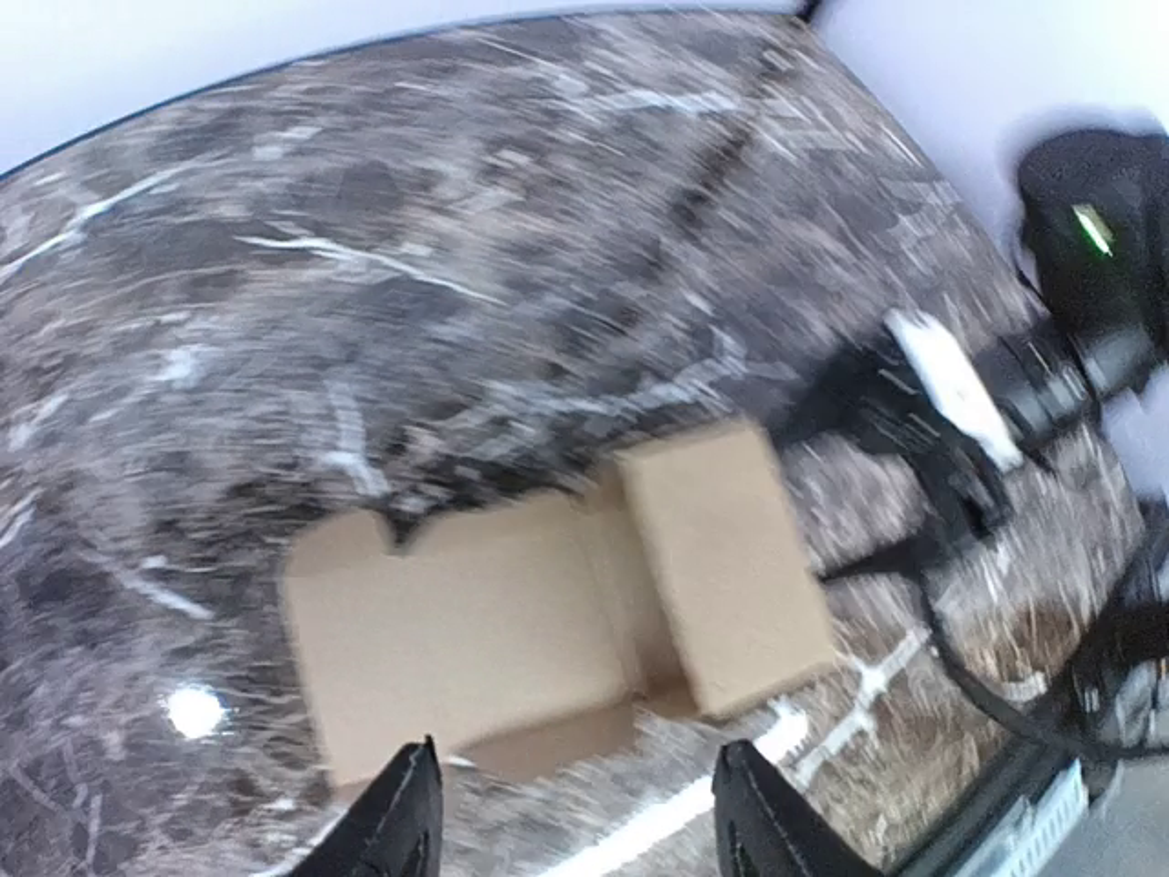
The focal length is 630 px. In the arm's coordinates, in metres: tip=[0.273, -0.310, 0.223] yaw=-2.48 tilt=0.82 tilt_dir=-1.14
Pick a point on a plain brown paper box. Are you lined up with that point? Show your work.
Plain brown paper box: pixel (508, 640)
Going straight down, the gripper lands at: (478, 708)
Offset right in the picture: about 0.016 m
Offset up in the picture: about 0.035 m
Picture right, in the arm's axes = (cos(yaw), sin(yaw)) = (cos(-2.48), sin(-2.48)) = (-0.789, -0.614)
Picture up, in the arm's axes = (-sin(yaw), cos(yaw)) = (0.614, -0.789)
Move = offset right * picture right + offset up * picture up = 0.016 * (-0.789, -0.614) + 0.035 * (0.614, -0.789) = (0.009, -0.037) m
Goal = tip + move = (0.273, -0.310) + (0.009, -0.037) = (0.282, -0.347) m
Distance to move = sqrt(0.009^2 + (-0.037)^2) = 0.038 m
Lined up (within 0.02 m)? 0.038 >= 0.02, so no
